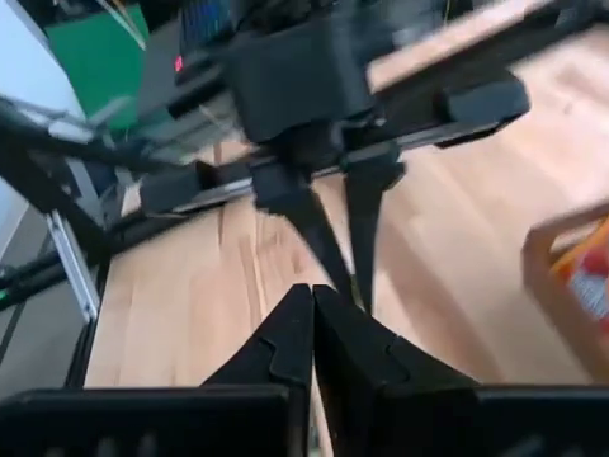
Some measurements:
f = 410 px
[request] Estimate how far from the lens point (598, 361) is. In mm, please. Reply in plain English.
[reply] From the viewpoint of this photo, point (598, 361) is 261 millimeters away.
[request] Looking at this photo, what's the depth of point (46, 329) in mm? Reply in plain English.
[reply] From the viewpoint of this photo, point (46, 329) is 1980 millimeters away.
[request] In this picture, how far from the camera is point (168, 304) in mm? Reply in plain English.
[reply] Along the camera's viewing axis, point (168, 304) is 485 millimeters out.
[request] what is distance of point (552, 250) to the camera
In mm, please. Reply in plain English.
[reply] Point (552, 250) has a depth from the camera of 301 millimeters.
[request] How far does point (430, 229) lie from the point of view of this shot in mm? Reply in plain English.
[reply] From where the picture was taken, point (430, 229) is about 415 millimeters away.
